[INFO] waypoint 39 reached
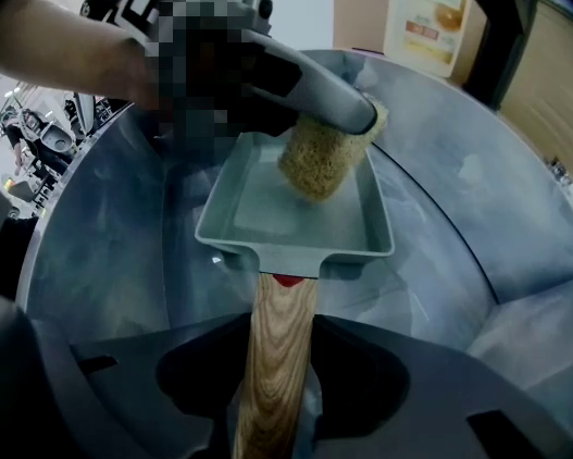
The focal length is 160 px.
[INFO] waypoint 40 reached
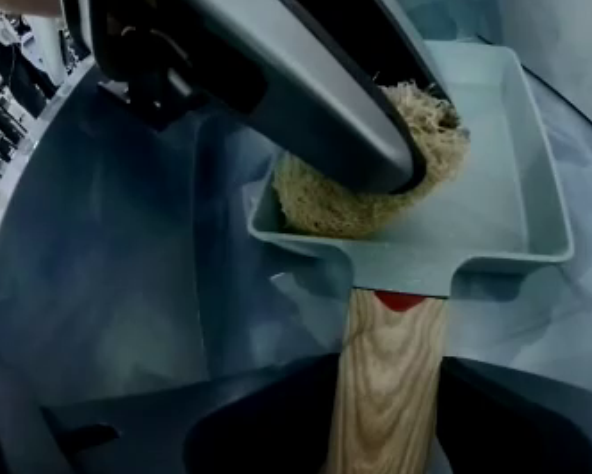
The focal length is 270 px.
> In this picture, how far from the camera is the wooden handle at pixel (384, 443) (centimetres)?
Roughly 7.6 centimetres.
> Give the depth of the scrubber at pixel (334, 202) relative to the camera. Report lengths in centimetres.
Roughly 11.8 centimetres.
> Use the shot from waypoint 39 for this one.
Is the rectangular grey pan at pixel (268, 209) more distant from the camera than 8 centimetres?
Yes.
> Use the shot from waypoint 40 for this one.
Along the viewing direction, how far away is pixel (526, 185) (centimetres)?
Roughly 12.0 centimetres.
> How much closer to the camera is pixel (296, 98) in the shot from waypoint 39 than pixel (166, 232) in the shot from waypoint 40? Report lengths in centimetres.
10.5 centimetres.
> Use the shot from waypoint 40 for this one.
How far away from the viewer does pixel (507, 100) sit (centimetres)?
Roughly 15.3 centimetres.
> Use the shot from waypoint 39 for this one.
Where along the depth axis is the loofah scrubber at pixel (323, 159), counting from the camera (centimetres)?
Roughly 12.0 centimetres.
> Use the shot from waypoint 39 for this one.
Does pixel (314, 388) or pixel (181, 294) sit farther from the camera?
Pixel (181, 294).
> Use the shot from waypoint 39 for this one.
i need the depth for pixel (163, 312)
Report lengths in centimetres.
Roughly 12.2 centimetres.
